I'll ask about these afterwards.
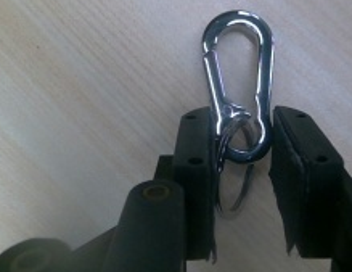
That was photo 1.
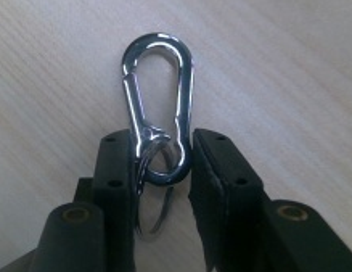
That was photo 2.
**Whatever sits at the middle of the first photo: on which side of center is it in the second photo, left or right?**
Left

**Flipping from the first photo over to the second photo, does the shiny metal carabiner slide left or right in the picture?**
Left

